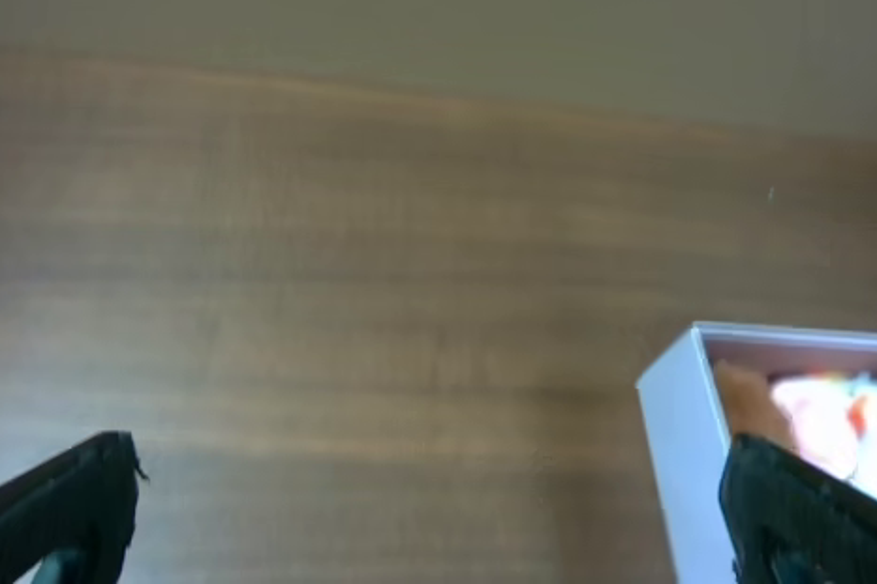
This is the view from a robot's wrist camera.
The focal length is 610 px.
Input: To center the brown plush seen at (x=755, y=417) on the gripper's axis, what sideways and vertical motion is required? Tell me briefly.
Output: The gripper should go 197 mm right and 184 mm down.
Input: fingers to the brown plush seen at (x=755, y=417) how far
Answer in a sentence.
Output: Measured at the fingertips, my distance to the brown plush seen at (x=755, y=417) is 346 mm.
